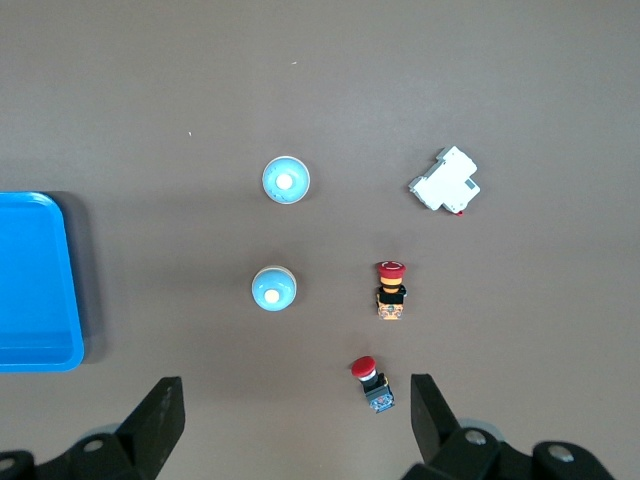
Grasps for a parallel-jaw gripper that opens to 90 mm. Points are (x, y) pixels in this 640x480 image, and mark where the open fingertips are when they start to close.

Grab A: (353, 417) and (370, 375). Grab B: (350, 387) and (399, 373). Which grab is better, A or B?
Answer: B

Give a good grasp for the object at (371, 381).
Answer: [[357, 389], [390, 372]]

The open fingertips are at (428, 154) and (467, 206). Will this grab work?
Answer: Yes

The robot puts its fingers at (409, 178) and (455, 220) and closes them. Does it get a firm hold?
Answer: Yes

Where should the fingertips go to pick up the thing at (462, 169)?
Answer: [[439, 211], [458, 145]]

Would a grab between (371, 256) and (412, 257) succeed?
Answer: No

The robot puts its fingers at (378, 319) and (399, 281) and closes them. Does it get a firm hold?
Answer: No

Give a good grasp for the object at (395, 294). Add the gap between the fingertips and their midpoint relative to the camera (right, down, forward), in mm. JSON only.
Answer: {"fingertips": [[370, 289], [411, 289]], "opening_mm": 58, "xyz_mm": [97, 68, 553]}

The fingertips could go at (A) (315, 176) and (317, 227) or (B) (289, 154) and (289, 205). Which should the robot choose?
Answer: B

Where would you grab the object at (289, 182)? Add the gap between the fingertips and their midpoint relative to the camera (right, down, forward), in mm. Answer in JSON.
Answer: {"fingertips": [[272, 153], [301, 206]], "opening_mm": 80, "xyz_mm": [-47, -82, 520]}

